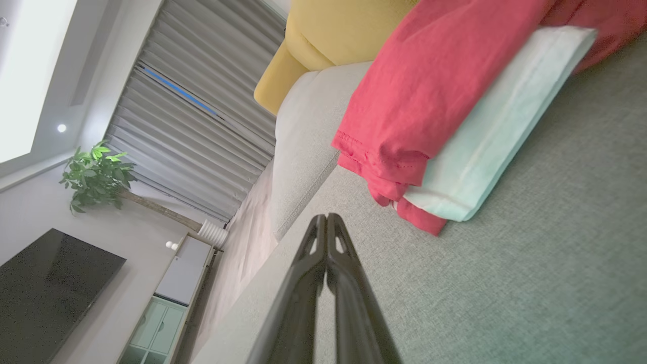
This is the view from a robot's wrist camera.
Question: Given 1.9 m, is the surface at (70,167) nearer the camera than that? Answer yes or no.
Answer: no

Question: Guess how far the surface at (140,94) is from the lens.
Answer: roughly 3.15 m

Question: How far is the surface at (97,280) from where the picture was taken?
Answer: roughly 2.17 m

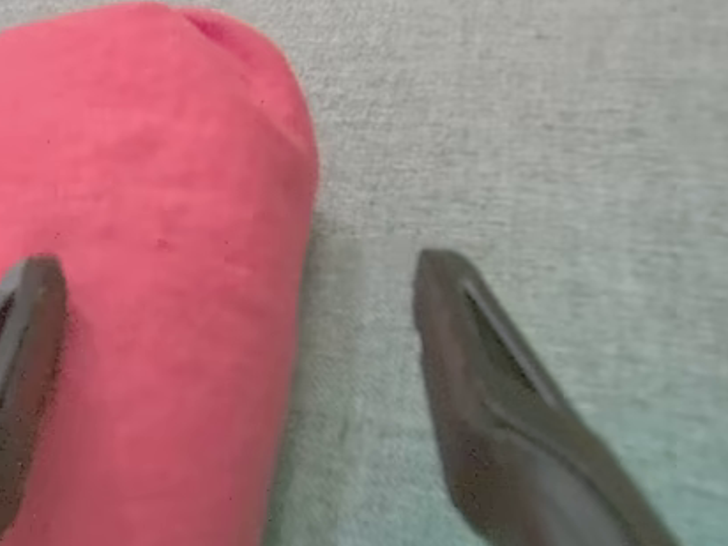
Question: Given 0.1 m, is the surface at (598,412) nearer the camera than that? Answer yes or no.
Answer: no

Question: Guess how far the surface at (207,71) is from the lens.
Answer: roughly 0.13 m

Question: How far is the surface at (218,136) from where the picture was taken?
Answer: roughly 0.12 m

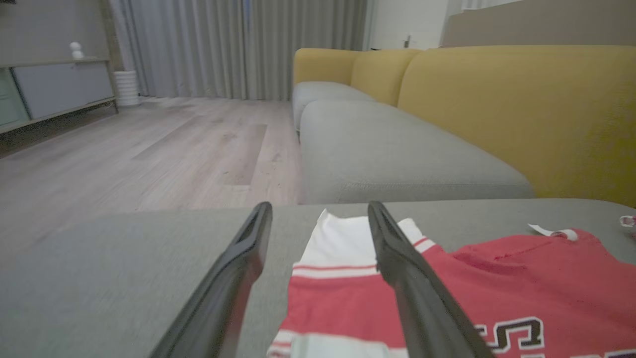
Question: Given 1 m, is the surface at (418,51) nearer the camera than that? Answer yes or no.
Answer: no

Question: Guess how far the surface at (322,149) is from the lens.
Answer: roughly 0.74 m

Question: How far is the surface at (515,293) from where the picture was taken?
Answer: roughly 0.22 m

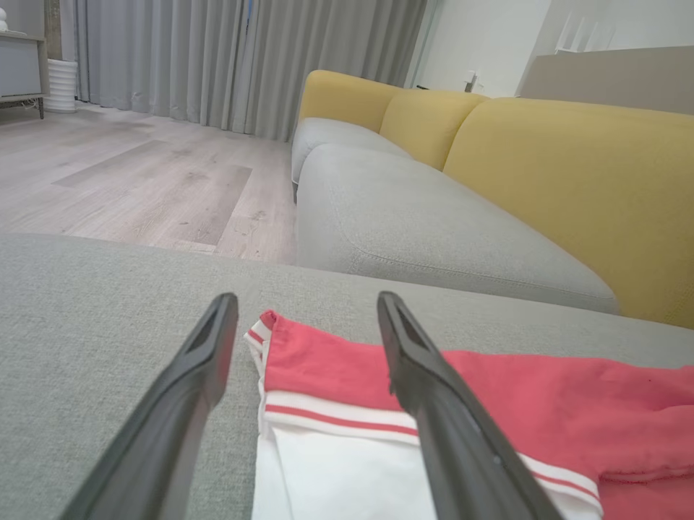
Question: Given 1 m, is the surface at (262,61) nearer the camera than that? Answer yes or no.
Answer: no

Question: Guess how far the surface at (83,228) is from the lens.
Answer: roughly 1.03 m

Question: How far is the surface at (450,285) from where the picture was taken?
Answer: roughly 0.59 m

